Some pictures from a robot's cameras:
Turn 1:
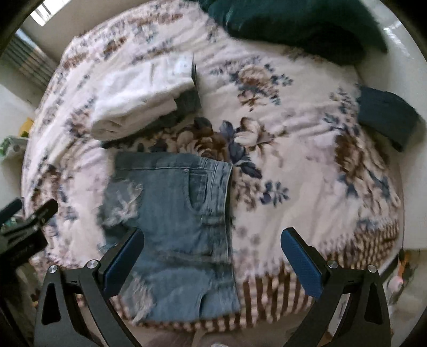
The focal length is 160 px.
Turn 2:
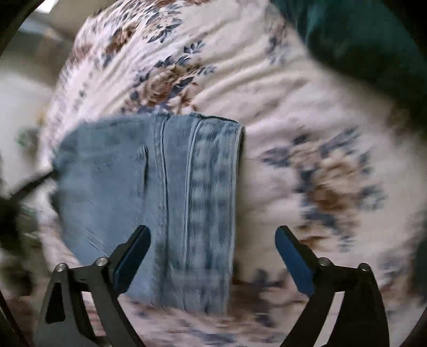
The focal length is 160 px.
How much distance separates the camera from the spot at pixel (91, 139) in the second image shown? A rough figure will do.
209 mm

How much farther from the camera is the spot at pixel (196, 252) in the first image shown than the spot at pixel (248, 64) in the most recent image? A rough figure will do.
65 mm

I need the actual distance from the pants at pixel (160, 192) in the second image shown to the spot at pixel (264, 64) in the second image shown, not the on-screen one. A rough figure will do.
191 mm

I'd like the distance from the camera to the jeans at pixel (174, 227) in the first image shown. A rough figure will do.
227 mm

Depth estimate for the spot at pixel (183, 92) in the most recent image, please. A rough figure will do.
172 mm

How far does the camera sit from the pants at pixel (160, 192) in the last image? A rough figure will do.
175 mm

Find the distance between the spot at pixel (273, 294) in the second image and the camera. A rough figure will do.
154 mm

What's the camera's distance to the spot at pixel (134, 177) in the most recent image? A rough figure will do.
190 mm

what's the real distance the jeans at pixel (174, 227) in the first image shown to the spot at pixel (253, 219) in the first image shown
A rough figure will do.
117 mm

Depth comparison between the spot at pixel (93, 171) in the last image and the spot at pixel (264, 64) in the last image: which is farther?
The spot at pixel (93, 171) in the last image

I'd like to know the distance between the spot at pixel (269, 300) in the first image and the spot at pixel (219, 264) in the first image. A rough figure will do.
112 mm

